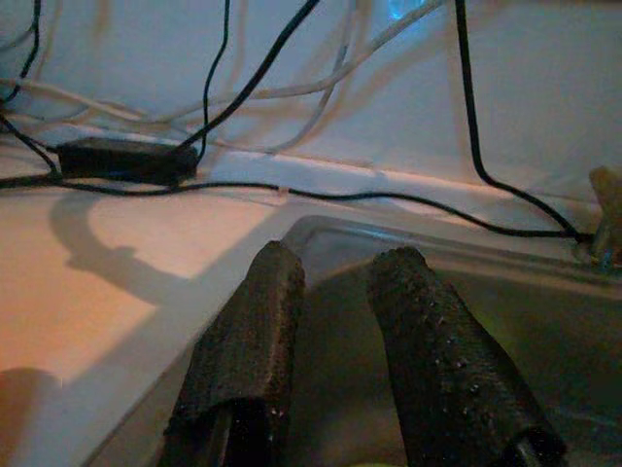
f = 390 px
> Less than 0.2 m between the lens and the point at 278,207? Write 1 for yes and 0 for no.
0
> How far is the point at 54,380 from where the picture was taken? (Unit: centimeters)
~16.4 cm
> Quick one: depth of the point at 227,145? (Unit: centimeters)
~41.7 cm
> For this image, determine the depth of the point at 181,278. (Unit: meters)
~0.248 m
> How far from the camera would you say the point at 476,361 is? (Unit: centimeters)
~6.2 cm
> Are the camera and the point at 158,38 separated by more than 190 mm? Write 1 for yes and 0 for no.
1
